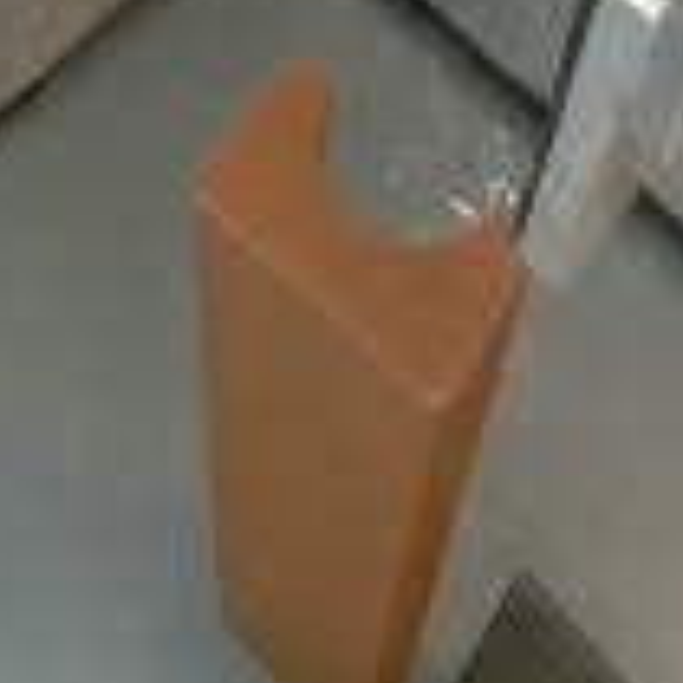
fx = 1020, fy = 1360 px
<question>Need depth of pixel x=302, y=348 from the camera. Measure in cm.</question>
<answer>About 17.6 cm</answer>
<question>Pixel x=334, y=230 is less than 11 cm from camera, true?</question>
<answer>Nope</answer>
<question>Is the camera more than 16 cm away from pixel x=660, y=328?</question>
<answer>Yep</answer>
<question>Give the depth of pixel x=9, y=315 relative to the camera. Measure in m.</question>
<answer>About 0.318 m</answer>
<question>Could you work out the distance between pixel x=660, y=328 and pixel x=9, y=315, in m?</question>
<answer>About 0.207 m</answer>
